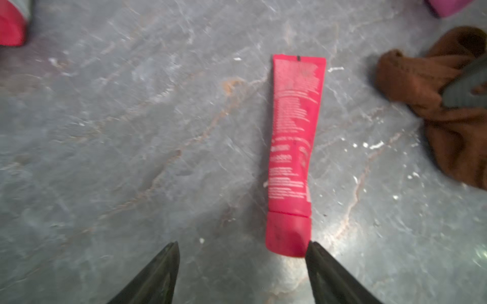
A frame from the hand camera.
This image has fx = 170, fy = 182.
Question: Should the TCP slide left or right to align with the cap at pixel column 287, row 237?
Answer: Right.

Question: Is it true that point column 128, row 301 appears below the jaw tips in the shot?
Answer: Yes.

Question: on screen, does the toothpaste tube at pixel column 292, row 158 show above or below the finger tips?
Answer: Above.

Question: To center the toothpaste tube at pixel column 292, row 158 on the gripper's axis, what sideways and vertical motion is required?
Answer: 3.4 cm right, 3.3 cm up.

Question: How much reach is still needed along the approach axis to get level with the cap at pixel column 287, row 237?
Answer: 0.8 cm.

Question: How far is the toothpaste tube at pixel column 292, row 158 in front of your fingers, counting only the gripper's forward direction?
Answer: 4.0 cm.

